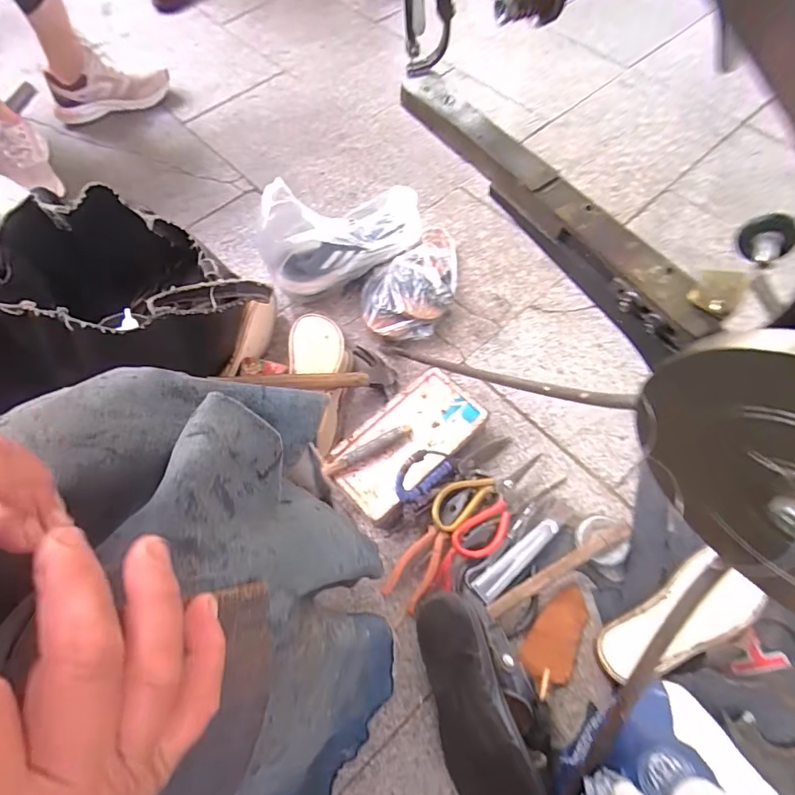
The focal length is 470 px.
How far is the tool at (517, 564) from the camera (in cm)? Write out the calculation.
Edge pixels: (477, 596), (555, 520)
Actual span parallel to the image plane ~ 14.4 cm
Span in the image = sqrt((555 - 477)**2 + (596 - 520)**2) = 109 px
Distance = focal length * actual span / span in the image = 470 * 14.4 / 109 = 62.1 cm
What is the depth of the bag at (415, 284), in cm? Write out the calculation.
Edge pixels: (426, 230), (426, 338)
Actual span parallel to the image plane ~ 19.2 cm
Span in the image = 338 - 230 = 108 px
Distance = focal length * actual span / span in the image = 470 * 19.2 / 108 = 83.6 cm
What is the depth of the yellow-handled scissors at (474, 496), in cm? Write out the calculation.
Edge pixels: (438, 530), (538, 455)
Actual span parallel to the image plane ~ 17.4 cm
Span in the image = sqrt((538 - 438)**2 + (530 - 455)**2) = 125 px
Distance = focal length * actual span / span in the image = 470 * 17.4 / 125 = 65.4 cm
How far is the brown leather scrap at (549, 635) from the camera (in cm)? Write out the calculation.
Edge pixels: (567, 586), (539, 683)
Actual span parallel to the image plane ~ 12.7 cm
Span in the image = sqrt((567 - 539)**2 + (683 - 586)**2) = 101 px
Distance = focal length * actual span / span in the image = 470 * 12.7 / 101 = 59.1 cm
